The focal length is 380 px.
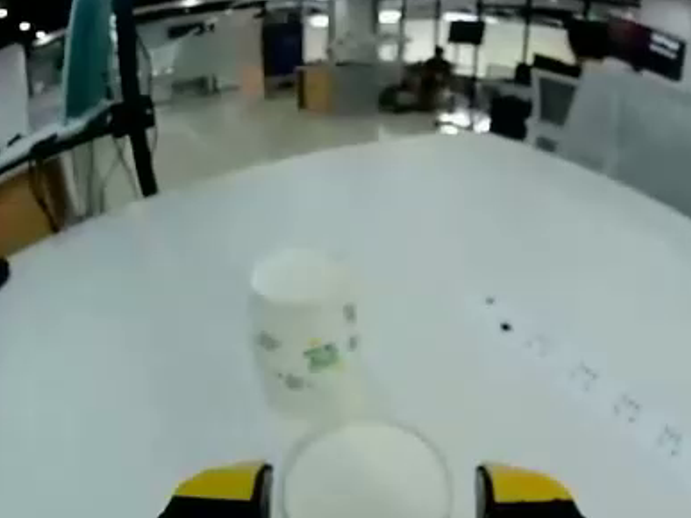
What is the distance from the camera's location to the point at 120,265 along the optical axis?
375 millimetres

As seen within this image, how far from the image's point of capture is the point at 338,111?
15.951 ft

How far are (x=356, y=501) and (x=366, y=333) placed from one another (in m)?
0.19

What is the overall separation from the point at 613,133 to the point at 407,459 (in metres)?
0.89

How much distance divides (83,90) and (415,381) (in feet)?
2.03

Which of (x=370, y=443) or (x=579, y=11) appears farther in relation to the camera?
(x=579, y=11)

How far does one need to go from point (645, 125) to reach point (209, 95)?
18.692 feet

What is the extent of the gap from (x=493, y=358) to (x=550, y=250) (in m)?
0.20

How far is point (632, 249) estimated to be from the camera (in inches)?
15.48

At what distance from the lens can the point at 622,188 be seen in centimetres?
61.7

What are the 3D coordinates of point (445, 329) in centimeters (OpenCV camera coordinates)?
(7.5, 5.2, 27.5)

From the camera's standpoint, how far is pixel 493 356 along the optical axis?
0.813ft

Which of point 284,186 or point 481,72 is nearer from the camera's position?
point 284,186

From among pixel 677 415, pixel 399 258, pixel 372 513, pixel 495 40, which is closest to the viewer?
pixel 372 513

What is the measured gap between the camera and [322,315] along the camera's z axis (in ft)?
0.61

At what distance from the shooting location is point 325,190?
0.53m

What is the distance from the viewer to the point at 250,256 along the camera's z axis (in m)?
0.38

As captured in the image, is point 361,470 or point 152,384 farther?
point 152,384

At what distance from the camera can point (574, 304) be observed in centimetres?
29.7

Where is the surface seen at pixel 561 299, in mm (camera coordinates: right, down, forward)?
(196, 33, 305)

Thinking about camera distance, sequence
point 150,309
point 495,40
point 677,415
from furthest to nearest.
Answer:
point 495,40 > point 150,309 > point 677,415

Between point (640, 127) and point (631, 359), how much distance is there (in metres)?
0.66

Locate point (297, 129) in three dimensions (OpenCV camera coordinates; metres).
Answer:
(-0.597, -1.594, 4.454)
